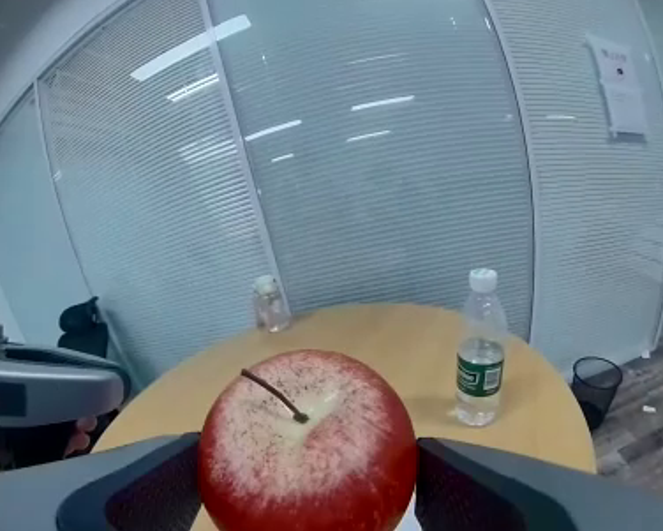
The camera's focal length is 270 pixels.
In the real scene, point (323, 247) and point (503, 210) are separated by 72.4 centimeters, point to point.
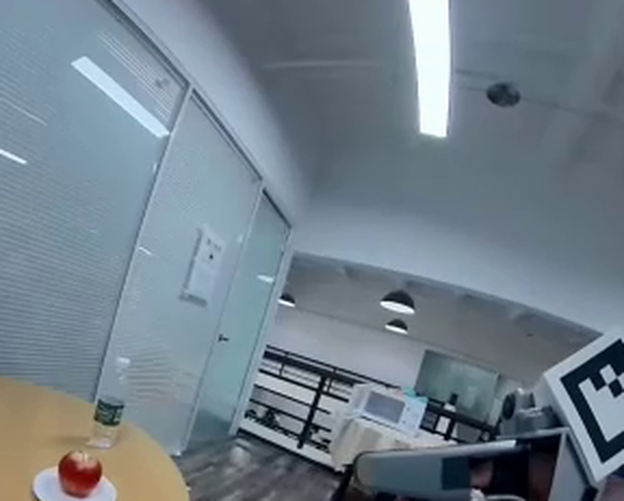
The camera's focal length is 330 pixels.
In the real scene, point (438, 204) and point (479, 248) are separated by 59.2 centimeters, point to point.
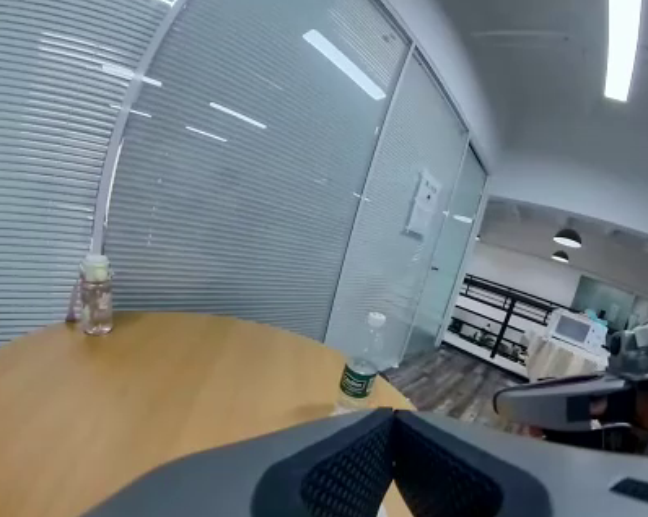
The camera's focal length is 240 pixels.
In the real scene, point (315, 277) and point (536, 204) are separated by 276.9 centimeters, point to point.
